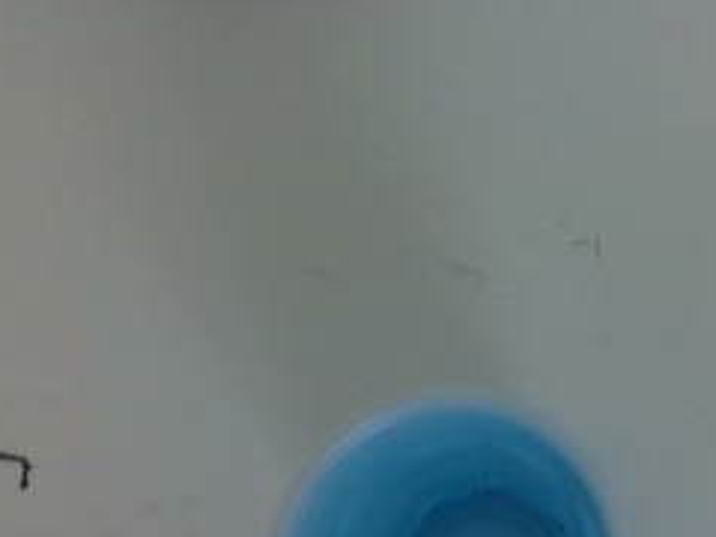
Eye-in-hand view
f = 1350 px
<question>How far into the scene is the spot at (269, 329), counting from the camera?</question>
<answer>About 15.0 in.</answer>
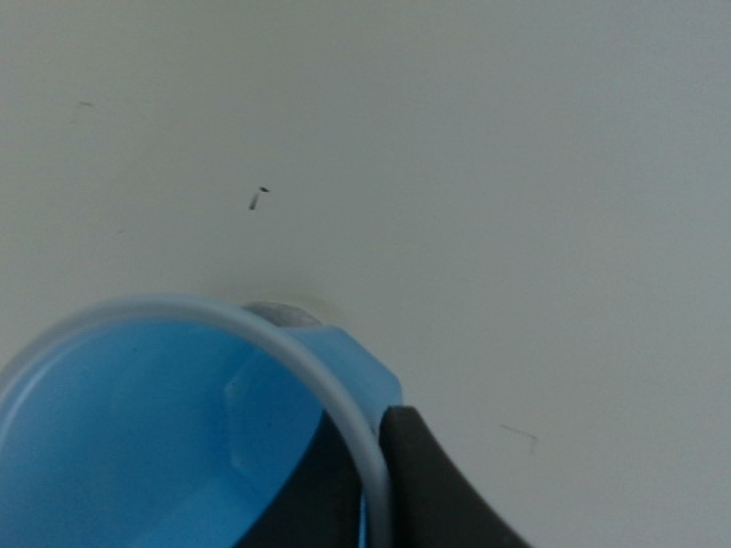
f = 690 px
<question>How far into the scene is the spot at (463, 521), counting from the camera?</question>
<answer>About 3.2 in.</answer>
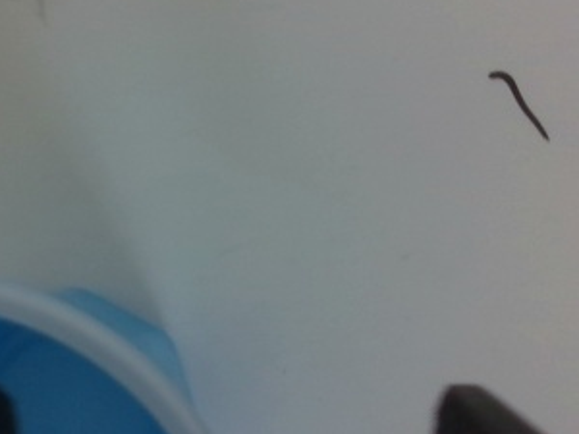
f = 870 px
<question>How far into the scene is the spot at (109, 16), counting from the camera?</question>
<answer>About 6.8 in.</answer>
